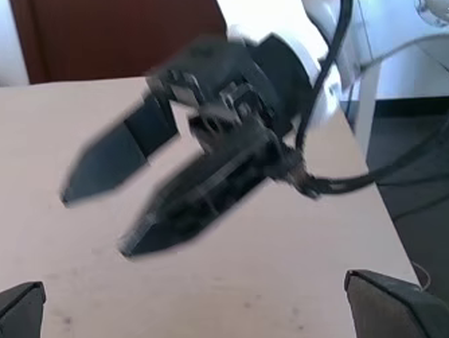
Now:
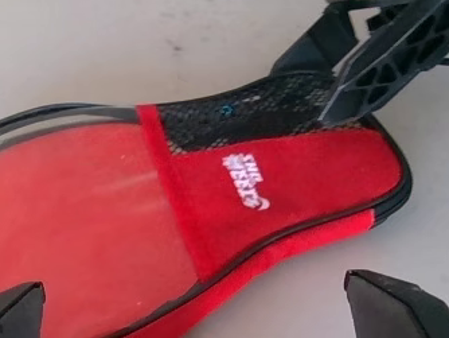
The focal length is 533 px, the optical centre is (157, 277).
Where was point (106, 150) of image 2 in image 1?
out of view
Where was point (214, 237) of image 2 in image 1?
out of view
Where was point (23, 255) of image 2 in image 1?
out of view
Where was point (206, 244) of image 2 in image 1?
out of view
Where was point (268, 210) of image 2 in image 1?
out of view
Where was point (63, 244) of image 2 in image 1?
out of view
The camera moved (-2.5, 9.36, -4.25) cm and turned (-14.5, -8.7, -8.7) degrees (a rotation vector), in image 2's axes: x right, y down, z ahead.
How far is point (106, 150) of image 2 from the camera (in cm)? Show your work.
In image 1: out of view, so can't triangulate
Estimated depth: about 31.6 cm
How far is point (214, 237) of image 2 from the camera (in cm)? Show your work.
In image 1: out of view, so can't triangulate
Estimated depth: about 26.8 cm
